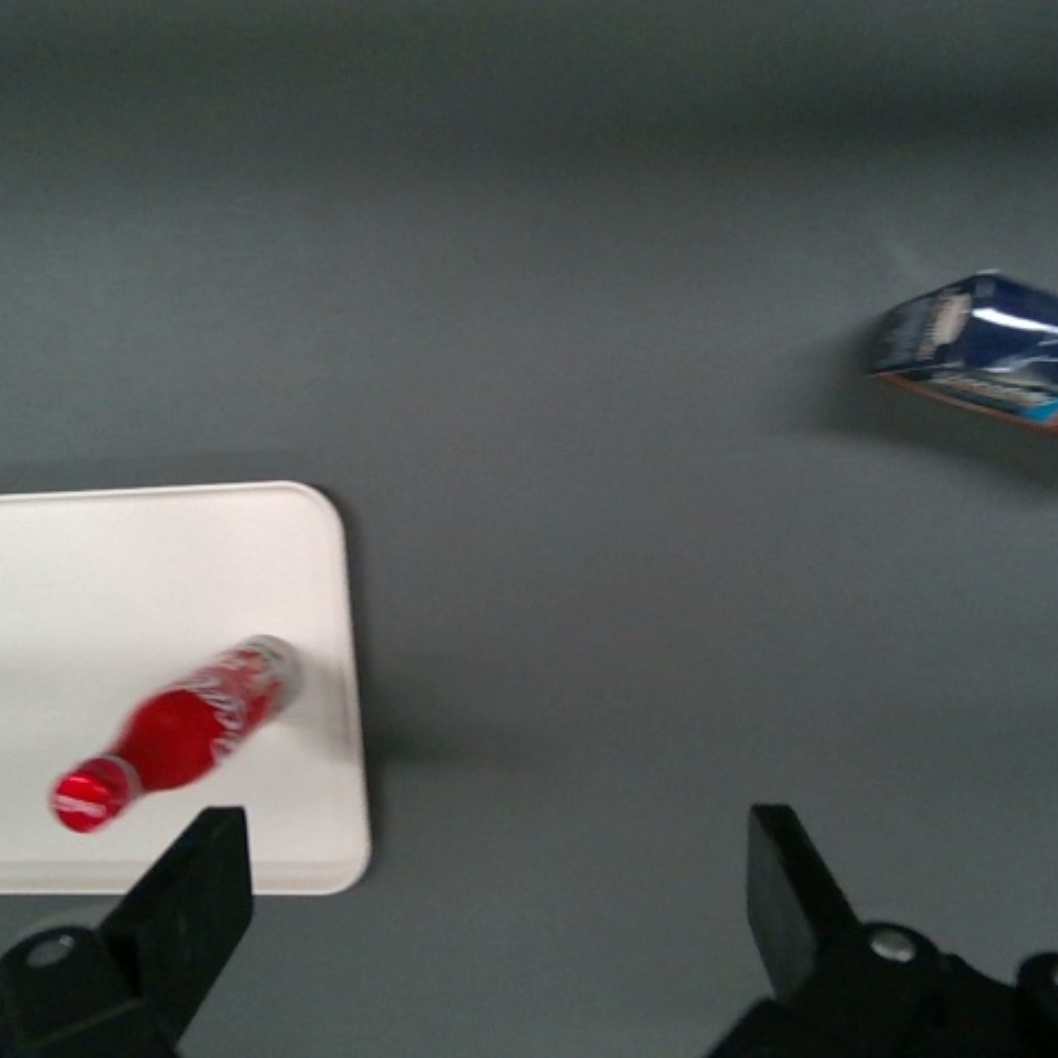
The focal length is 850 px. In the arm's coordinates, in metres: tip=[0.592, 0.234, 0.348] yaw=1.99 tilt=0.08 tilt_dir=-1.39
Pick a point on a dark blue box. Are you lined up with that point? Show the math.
Dark blue box: pixel (1056, 371)
Spot straight below the gripper: (575, 551)
Offset right in the image ≈ 0.216 m
Offset up in the image ≈ 0.094 m
Image right, in the arm's axes = (cos(yaw), sin(yaw)) = (cos(1.99), sin(1.99)) = (-0.407, 0.913)
Image up, in the arm's axes = (-sin(yaw), cos(yaw)) = (-0.913, -0.407)
Move = offset right · image right + offset up · image up = 0.216 · (-0.407, 0.913) + 0.094 · (-0.913, -0.407) = (-0.174, 0.159) m
Goal = tip + move = (0.592, 0.234) + (-0.174, 0.159) = (0.418, 0.393) m
Length of the move = √((-0.174)² + 0.159²) = 0.236 m
Lined up (within 0.02 m)? 0.236 ≥ 0.02, so no
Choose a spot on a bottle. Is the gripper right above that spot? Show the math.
Bottle: pixel (177, 732)
Spot straight below the gripper: (575, 551)
Offset right in the image ≈ -0.187 m
Offset up in the image ≈ -0.068 m
Image right, in the arm's axes = (cos(yaw), sin(yaw)) = (cos(1.99), sin(1.99)) = (-0.407, 0.913)
Image up, in the arm's axes = (-sin(yaw), cos(yaw)) = (-0.913, -0.407)
Move = offset right · image right + offset up · image up = -0.187 · (-0.407, 0.913) + (-0.068) · (-0.913, -0.407) = (0.138, -0.143) m
Goal = tip + move = (0.592, 0.234) + (0.138, -0.143) = (0.730, 0.091) m
Length of the move = √(0.138² + (-0.143)²) = 0.199 m
Lined up (within 0.02 m)? 0.199 ≥ 0.02, so no
